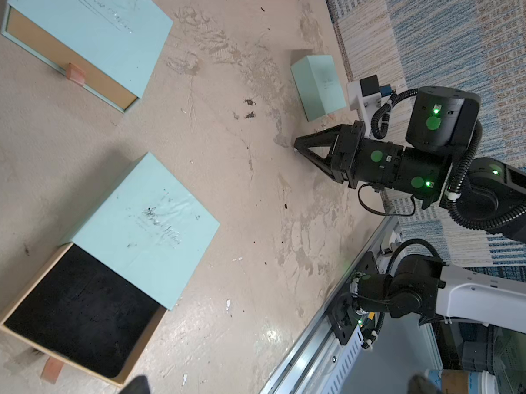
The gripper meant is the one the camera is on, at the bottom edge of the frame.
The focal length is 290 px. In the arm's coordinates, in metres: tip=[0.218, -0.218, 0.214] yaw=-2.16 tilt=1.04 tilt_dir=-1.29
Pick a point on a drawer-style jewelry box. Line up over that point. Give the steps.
Drawer-style jewelry box: at (153, 225)
Going straight down, the gripper lands at: (101, 339)
Offset right in the image ≈ 0.021 m
Offset up in the image ≈ 0.080 m
Image right, in the arm's axes = (cos(yaw), sin(yaw)) = (cos(-2.16), sin(-2.16)) = (-0.556, -0.831)
Image up, in the arm's axes = (-sin(yaw), cos(yaw)) = (0.831, -0.556)
Move = offset right × image right + offset up × image up = 0.021 × (-0.556, -0.831) + 0.080 × (0.831, -0.556) = (0.055, -0.062) m
Goal = tip + move = (0.218, -0.218) + (0.055, -0.062) = (0.273, -0.280) m
Distance to move = √(0.055² + (-0.062)²) = 0.083 m
Lined up already (within 0.02 m)? 0.083 ≥ 0.02, so no
